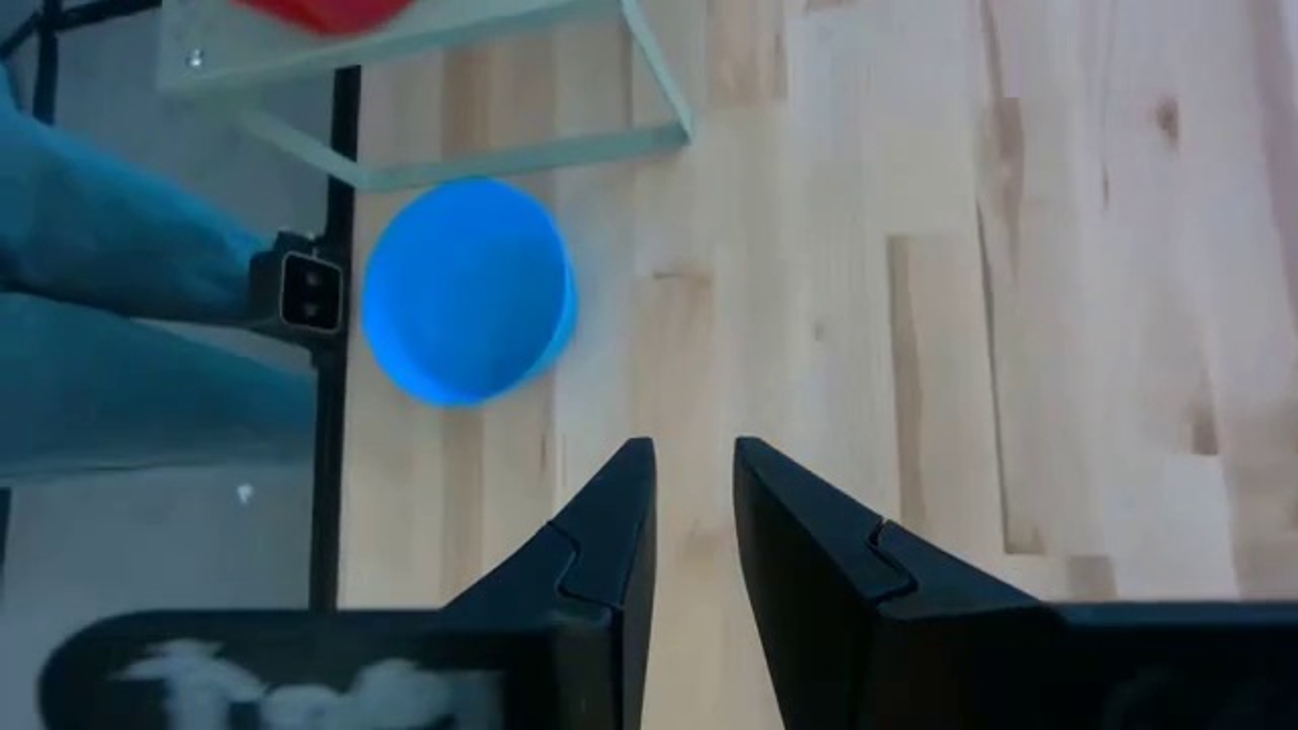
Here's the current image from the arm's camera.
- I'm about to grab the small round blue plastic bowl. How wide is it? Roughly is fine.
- 116 mm
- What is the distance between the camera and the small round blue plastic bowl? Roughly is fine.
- 381 mm
